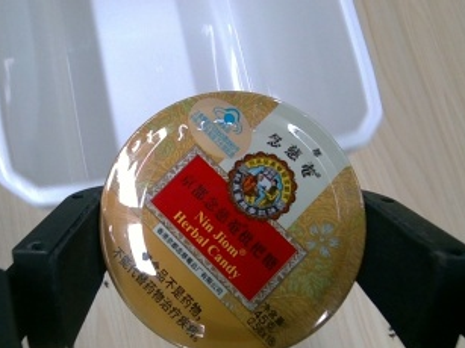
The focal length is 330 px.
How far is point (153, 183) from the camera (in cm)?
8.0
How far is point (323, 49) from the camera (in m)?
0.31
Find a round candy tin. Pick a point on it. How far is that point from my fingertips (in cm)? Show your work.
Where the fingertips would meet: at (219, 206), depth ≈ 11.2 cm
Round candy tin: at (232, 223), depth ≈ 8.0 cm
Forward = object depth − fingertip depth = 8.0 − 11.2 = -3.2 cm
Right of the fingertips ≈ 0.1 cm
Down from the fingertips ≈ 0.2 cm
Distance = √(forward² + right² + down²) = √((-3.2)² + 0.1² + 0.2²) = 3.2 cm
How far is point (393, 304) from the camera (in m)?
0.08
